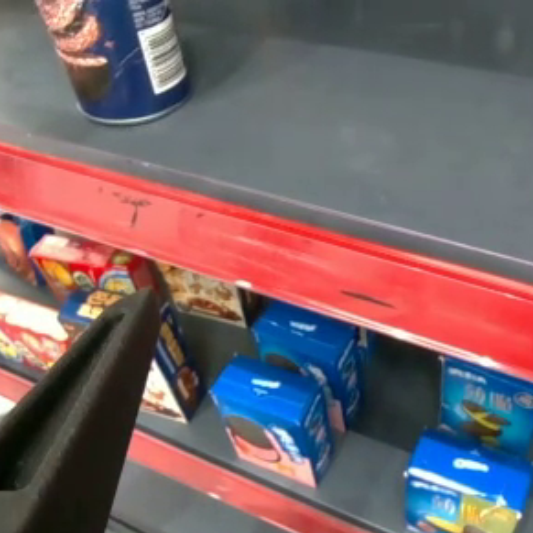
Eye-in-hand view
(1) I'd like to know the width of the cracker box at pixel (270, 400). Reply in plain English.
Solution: 123mm or so.
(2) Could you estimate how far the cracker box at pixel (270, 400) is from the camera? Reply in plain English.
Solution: The camera is 538mm from the cracker box at pixel (270, 400).
